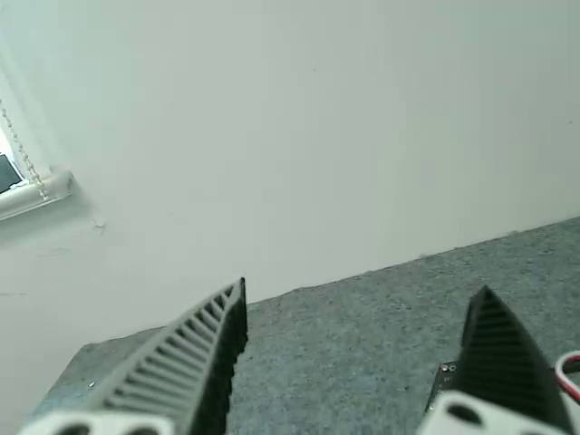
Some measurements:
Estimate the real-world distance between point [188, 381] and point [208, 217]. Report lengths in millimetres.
505 mm
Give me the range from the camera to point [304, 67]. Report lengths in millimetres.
502 mm
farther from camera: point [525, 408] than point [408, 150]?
nope
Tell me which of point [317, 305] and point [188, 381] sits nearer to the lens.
point [188, 381]
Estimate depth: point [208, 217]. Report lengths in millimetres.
579 mm
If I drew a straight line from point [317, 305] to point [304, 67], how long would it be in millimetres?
308 mm
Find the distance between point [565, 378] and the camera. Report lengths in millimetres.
332 mm
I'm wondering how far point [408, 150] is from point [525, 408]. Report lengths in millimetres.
479 mm
